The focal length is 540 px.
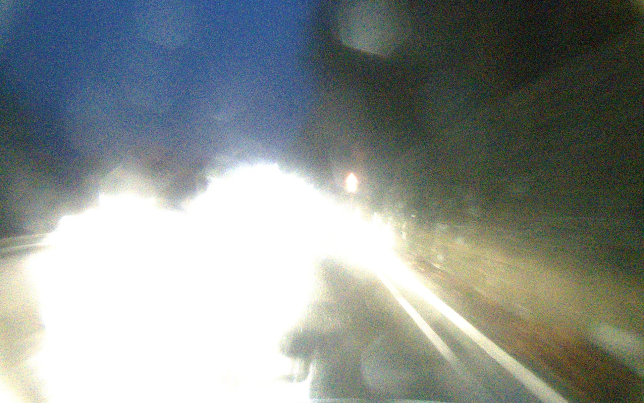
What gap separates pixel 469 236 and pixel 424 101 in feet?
63.0

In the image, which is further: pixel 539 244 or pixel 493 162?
pixel 493 162

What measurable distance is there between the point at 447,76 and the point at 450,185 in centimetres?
977

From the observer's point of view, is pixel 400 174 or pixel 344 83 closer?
pixel 400 174

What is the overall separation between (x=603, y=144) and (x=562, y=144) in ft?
3.04

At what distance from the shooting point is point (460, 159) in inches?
413

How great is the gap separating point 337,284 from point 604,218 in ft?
17.8

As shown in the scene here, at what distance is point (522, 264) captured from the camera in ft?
22.7

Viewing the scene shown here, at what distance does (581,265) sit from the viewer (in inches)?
214

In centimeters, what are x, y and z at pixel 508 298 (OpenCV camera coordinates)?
(239, 126, 712)

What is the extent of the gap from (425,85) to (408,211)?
26.6ft

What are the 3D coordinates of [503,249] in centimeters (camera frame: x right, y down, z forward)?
(250, 68, 766)

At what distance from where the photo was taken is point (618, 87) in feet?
16.8

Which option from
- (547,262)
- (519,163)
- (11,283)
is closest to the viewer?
(547,262)

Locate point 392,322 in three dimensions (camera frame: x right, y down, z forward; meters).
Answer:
(0.81, 1.47, 6.73)

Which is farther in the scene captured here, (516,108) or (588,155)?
(516,108)

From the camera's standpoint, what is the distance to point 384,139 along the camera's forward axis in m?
39.3

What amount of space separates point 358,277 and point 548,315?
5226 mm

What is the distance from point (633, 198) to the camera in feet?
15.1

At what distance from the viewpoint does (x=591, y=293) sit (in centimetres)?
520

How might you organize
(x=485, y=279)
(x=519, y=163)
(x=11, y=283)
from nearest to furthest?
(x=519, y=163), (x=485, y=279), (x=11, y=283)

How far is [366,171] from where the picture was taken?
44.6m

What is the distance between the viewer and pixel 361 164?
146 ft
